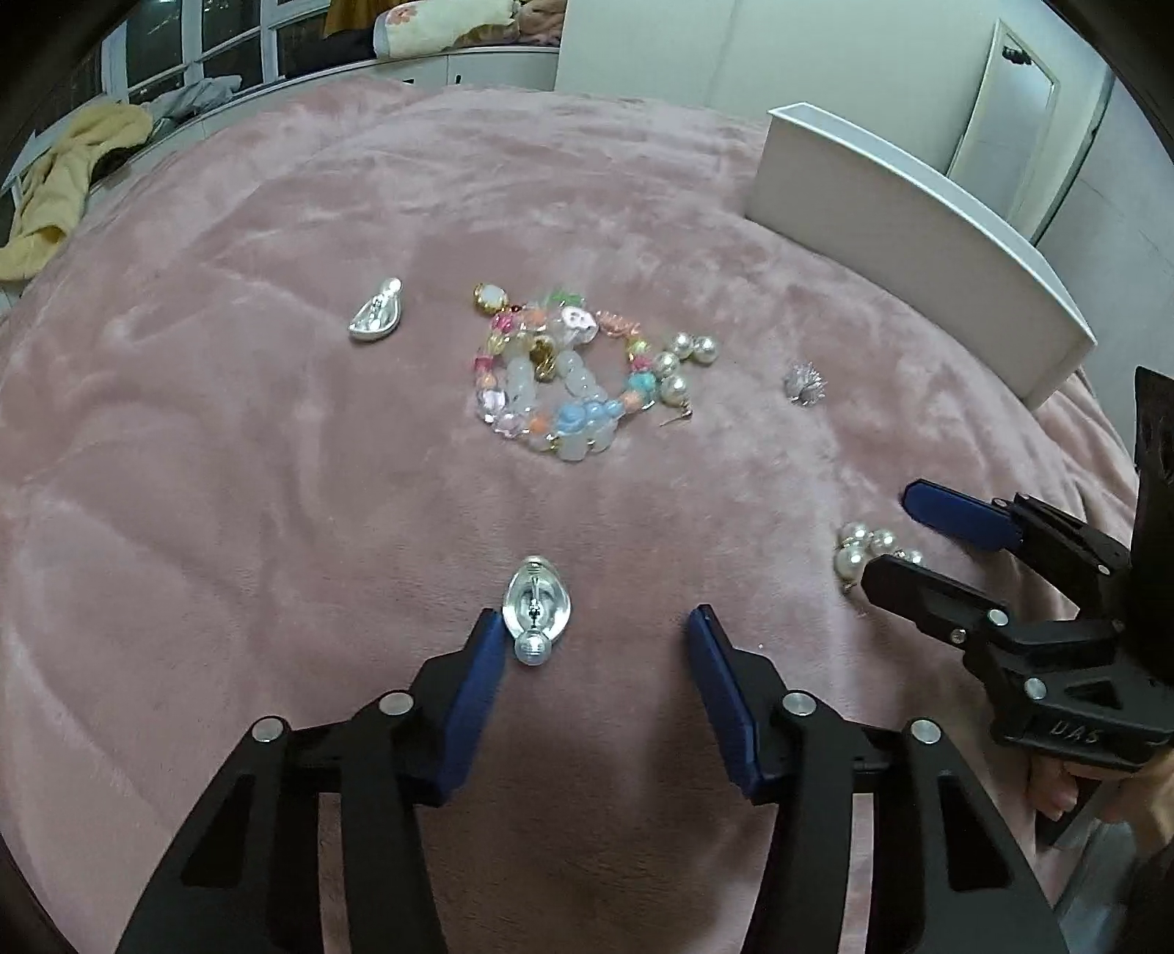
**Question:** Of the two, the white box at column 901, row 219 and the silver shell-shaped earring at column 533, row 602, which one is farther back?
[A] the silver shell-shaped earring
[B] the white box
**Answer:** B

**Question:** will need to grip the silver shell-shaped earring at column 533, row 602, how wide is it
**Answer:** 0.7 inches

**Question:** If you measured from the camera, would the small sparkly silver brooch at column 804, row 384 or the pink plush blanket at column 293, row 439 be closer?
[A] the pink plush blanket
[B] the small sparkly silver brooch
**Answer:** A

